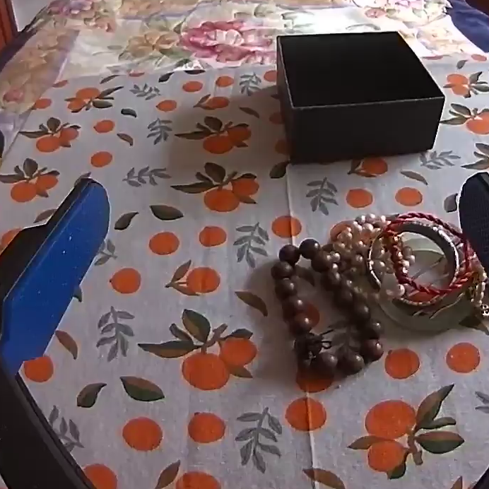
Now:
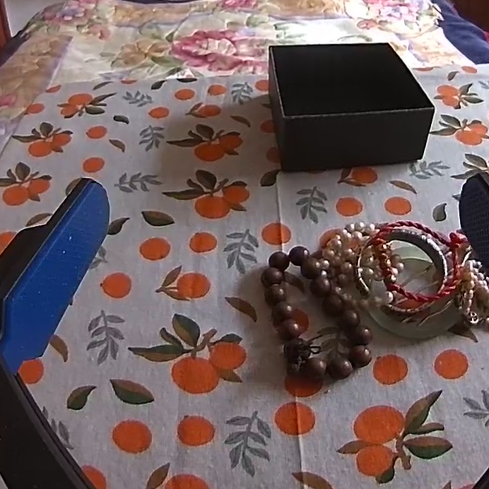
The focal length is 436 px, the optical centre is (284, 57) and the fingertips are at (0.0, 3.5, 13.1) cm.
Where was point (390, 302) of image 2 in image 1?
[401, 295]
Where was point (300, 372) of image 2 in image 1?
[311, 367]
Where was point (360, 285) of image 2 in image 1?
[371, 278]
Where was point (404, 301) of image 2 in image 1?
[416, 294]
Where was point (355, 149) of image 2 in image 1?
[364, 139]
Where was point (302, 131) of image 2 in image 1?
[311, 121]
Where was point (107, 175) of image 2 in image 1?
[114, 169]
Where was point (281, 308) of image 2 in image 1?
[292, 302]
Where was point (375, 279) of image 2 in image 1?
[386, 272]
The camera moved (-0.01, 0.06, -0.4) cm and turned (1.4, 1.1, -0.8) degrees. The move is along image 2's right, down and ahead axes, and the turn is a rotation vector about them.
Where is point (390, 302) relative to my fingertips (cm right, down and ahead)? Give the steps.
In image 1: (401, 295)
Lens distortion: too large to triangulate
Depth by eye ~ 23.1 cm
Right of the camera ~ 6.5 cm
Down from the camera ~ 15.0 cm
From the fingertips = (right, down, depth) - fingertips = (6.5, 15.0, 23.1) - (0.0, 3.5, 13.1) = (6.5, 11.5, 10.0) cm
Would closing now pinch that exact spot? no
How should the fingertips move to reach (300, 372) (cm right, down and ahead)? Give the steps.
In image 1: (311, 367)
Lens distortion: too large to triangulate
Depth by eye ~ 19.3 cm
Right of the camera ~ 0.9 cm
Down from the camera ~ 17.3 cm
From the fingertips = (right, down, depth) - fingertips = (0.9, 17.3, 19.3) - (0.0, 3.5, 13.1) = (0.9, 13.8, 6.2) cm
Would closing now pinch that exact spot? no
